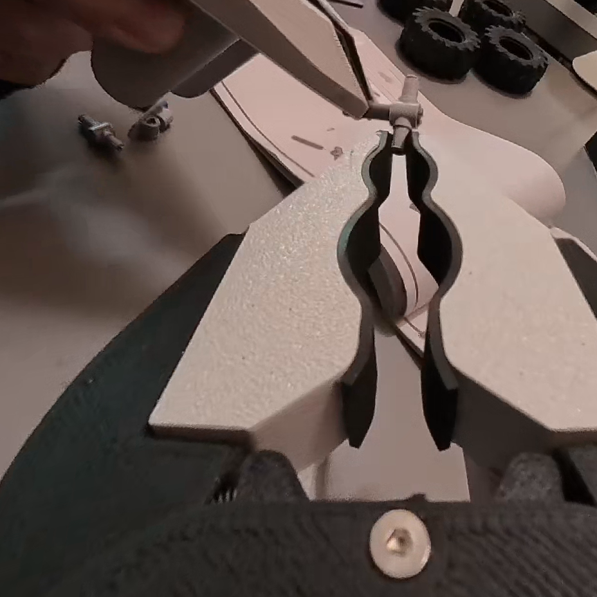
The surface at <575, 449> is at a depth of 2.4 in.
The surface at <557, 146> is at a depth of 12.4 in.
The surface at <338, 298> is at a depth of 3.3 in.
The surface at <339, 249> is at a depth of 3.6 in.
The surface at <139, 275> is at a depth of 7.9 in.
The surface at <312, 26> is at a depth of 5.0 in.
